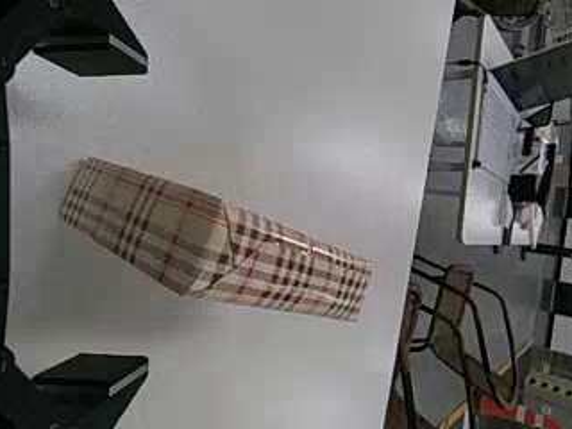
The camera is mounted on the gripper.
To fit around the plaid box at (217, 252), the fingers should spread 29 millimetres.
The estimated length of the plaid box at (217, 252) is 143 millimetres.
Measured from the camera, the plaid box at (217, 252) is 113 millimetres away.
